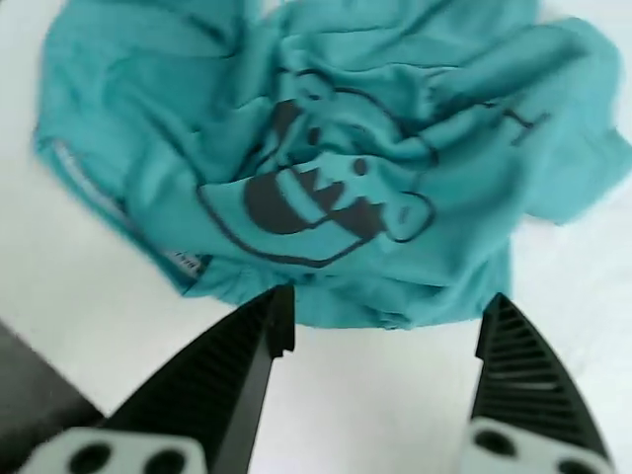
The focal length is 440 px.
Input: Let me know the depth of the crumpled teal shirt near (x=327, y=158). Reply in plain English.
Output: Its depth is about 0.22 metres.
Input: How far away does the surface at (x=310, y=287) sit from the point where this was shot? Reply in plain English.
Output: Looks like 0.23 metres.
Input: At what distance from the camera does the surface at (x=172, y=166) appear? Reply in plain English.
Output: About 0.24 metres from the camera.
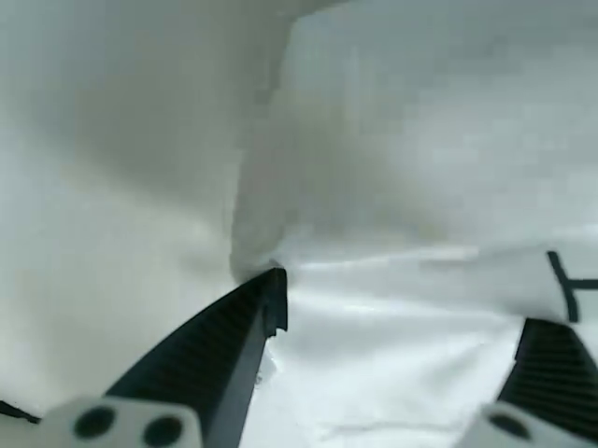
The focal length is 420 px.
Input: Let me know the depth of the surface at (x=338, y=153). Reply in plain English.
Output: Its depth is about 0.12 metres.
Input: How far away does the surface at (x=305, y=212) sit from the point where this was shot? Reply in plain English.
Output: Looks like 0.13 metres.
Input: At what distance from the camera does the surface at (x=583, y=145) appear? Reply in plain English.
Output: About 0.11 metres from the camera.
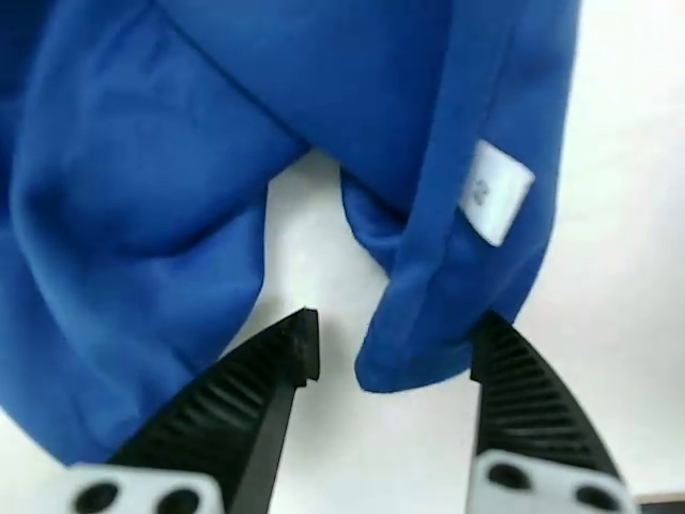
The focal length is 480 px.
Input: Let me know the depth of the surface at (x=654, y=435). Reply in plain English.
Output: Its depth is about 0.15 metres.
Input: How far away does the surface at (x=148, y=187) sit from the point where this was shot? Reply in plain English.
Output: Looks like 0.11 metres.
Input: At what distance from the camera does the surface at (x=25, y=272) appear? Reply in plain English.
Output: About 0.12 metres from the camera.
